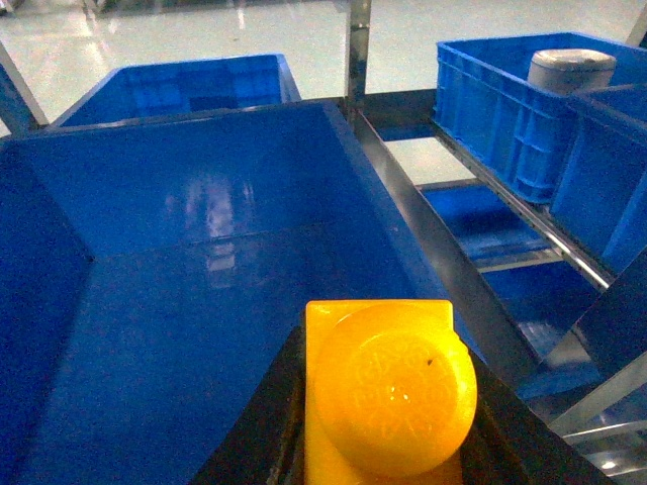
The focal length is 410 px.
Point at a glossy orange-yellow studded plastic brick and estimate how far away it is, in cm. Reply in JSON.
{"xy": [391, 379], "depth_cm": 6.5}
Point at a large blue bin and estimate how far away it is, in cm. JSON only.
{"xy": [169, 248], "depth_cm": 53.7}
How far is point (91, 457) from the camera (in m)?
0.34
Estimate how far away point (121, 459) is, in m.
0.34
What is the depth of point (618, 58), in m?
0.78
